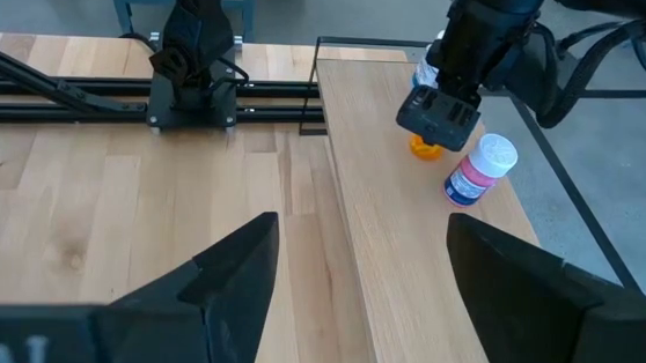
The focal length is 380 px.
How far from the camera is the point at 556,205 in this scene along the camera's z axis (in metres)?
1.53

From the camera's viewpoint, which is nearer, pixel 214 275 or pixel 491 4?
pixel 214 275

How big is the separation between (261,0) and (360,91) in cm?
177.8

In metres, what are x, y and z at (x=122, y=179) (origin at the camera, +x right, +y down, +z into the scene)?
(-0.269, -0.003, 0.498)

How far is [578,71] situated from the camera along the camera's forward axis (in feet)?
0.89

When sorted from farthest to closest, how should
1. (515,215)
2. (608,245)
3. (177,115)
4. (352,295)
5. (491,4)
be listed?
(608,245) → (177,115) → (352,295) → (515,215) → (491,4)

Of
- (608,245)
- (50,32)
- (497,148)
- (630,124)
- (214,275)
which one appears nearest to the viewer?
(214,275)

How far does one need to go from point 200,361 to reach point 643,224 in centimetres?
204.0

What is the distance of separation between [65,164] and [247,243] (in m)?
0.53

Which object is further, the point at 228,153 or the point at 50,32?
the point at 50,32

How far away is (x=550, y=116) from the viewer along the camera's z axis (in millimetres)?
293

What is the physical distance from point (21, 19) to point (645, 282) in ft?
9.06

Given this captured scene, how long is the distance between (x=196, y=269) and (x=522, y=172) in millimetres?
1770

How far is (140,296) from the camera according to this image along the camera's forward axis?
0.06m

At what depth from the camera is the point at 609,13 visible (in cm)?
23.5

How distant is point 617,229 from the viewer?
1520 mm

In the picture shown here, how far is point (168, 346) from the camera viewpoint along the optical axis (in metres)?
0.05

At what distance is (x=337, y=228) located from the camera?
1.685ft

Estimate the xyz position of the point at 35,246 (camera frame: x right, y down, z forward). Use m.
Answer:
(-0.335, 0.076, 0.433)

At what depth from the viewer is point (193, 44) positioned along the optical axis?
0.45m

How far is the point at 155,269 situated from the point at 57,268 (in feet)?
0.35

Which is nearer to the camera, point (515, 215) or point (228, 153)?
point (515, 215)

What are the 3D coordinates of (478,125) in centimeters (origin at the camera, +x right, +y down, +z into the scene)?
(19.1, -6.9, 45.2)
